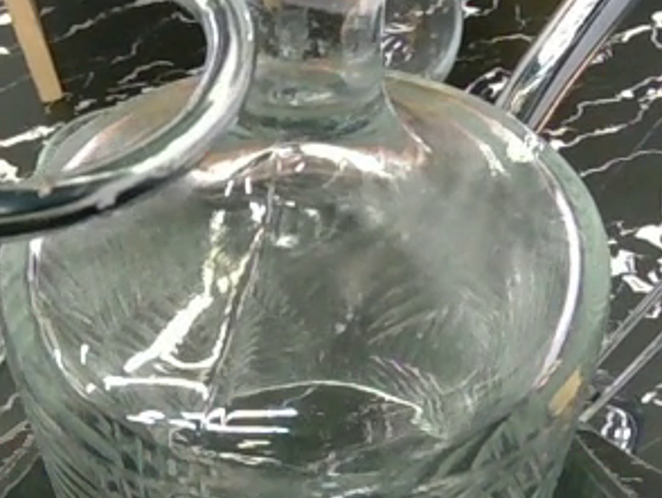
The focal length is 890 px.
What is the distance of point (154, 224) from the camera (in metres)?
0.091

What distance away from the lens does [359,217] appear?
9.0cm

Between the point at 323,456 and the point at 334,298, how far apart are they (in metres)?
0.016

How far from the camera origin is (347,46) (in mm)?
84

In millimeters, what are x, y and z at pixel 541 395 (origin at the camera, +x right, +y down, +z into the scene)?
(21, 15, 88)

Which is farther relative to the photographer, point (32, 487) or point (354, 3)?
point (32, 487)

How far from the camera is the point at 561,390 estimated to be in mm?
90

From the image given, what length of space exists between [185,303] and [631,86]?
0.547 metres

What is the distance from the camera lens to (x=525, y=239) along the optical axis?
0.094 m

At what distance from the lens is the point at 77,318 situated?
0.088 metres

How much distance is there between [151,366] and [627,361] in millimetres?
389

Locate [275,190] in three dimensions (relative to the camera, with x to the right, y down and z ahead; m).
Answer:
(-0.006, -0.006, 0.090)

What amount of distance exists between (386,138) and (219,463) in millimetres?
38

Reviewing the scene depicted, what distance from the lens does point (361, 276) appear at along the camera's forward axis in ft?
0.288

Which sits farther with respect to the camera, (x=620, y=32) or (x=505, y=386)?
(x=620, y=32)

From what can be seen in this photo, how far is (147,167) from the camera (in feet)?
0.270

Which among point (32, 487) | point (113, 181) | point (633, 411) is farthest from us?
point (633, 411)
